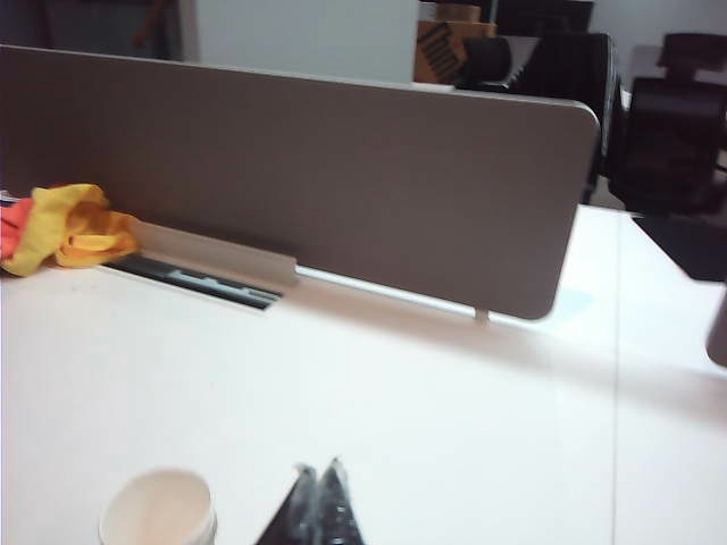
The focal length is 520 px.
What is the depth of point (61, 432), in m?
0.57
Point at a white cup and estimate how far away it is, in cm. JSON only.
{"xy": [163, 508], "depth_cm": 38.5}
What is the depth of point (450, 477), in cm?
53.4
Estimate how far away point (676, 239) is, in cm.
116.9
